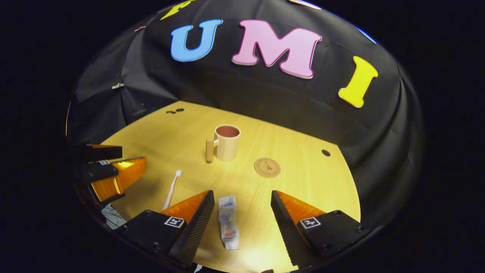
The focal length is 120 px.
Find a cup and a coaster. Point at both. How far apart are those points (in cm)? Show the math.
Cup: pixel (226, 142), depth ≈ 34.5 cm
Coaster: pixel (267, 167), depth ≈ 37.0 cm
Gap in the image plane ≈ 15.3 cm
Depth gap = 37.0 - 34.5 = 2.5 cm
Distance = √(gap in the image plane² + depth gap²) = √(15.3² + 2.5²) = 15.5 cm
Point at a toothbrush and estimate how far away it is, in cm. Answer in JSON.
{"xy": [171, 189], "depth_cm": 25.0}
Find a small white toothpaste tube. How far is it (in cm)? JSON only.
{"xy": [228, 222], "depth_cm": 19.7}
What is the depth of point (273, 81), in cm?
48.6
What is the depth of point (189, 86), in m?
0.634
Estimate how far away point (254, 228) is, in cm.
19.9
